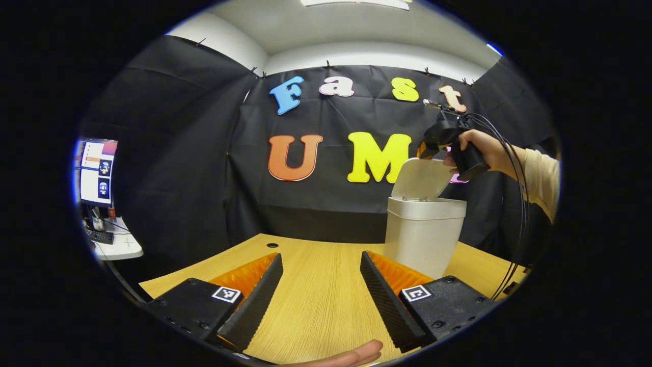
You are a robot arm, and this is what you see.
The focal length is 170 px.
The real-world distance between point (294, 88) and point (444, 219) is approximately 1070 millimetres.
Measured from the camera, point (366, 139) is 797 millimetres away.
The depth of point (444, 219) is 284 millimetres.
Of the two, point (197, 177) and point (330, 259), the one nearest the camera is point (330, 259).
